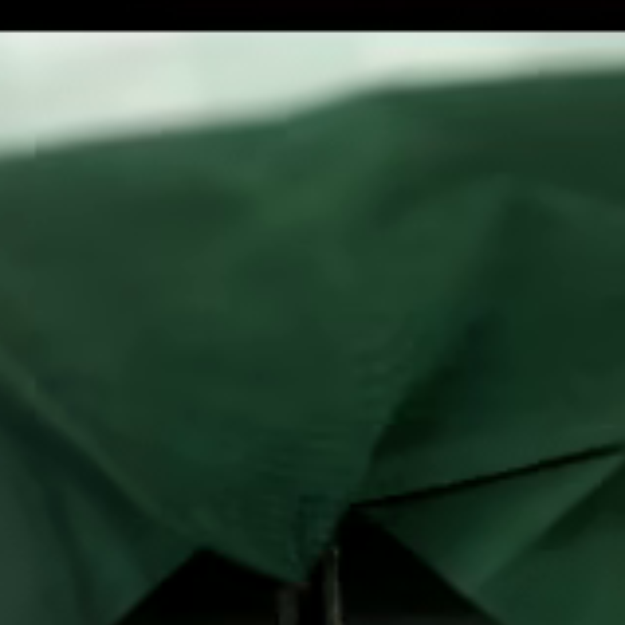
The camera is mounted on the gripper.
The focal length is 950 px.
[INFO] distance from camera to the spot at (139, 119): 21.6 centimeters.
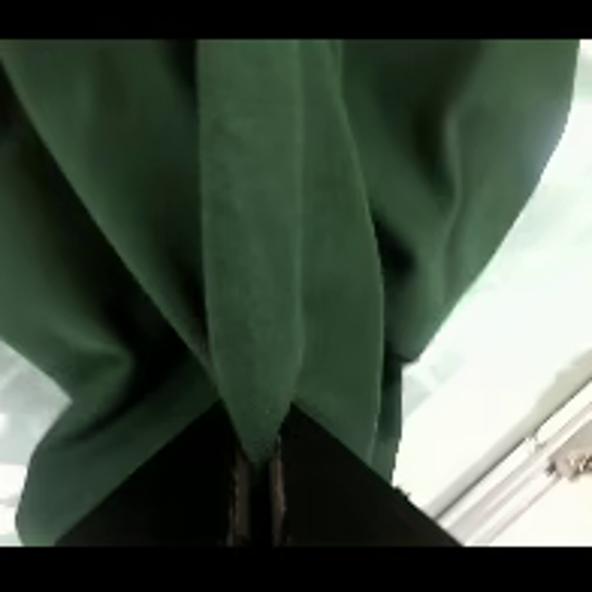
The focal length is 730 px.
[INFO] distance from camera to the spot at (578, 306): 34.6 centimeters.
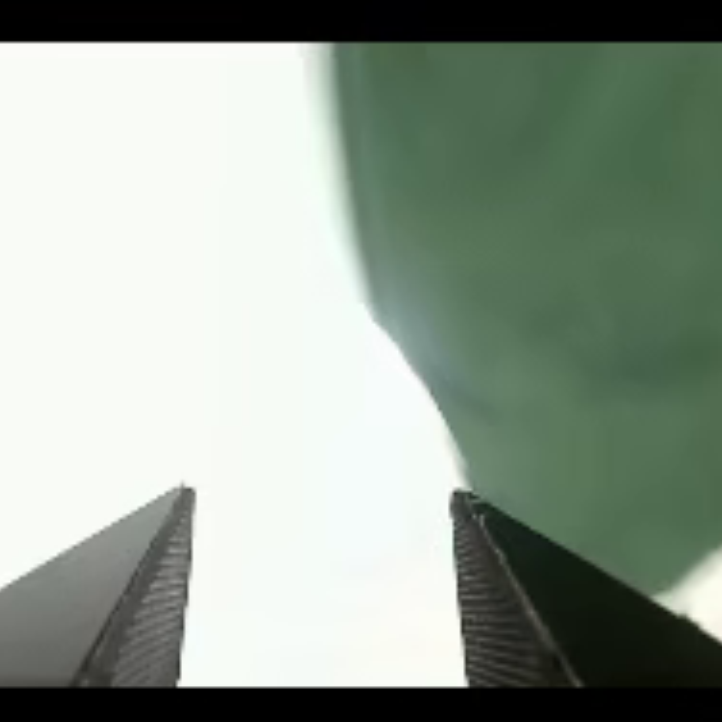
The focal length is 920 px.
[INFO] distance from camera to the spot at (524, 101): 24.2 centimeters.
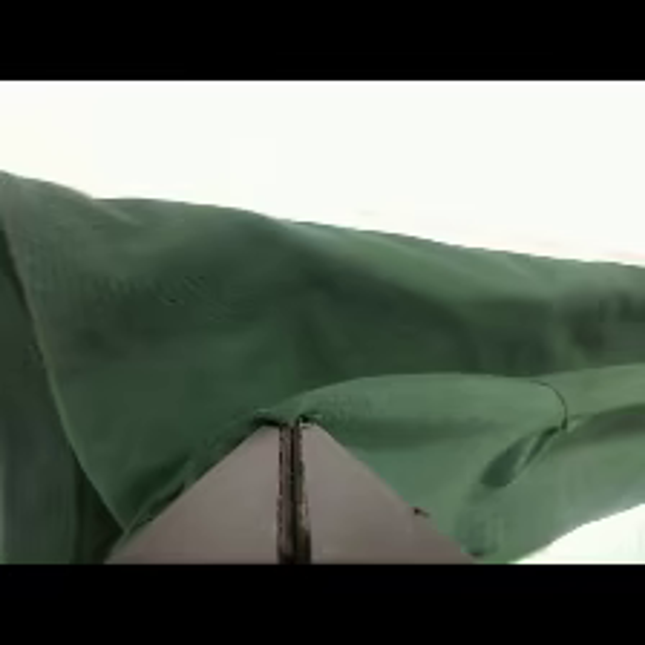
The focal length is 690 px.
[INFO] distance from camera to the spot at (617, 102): 44.1 centimeters.
